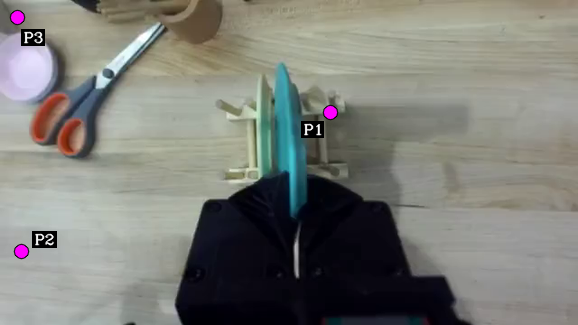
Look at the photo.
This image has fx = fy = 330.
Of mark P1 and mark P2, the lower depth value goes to mark P1.
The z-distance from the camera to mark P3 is 40.7 centimeters.
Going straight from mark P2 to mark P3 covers 28.7 centimeters.
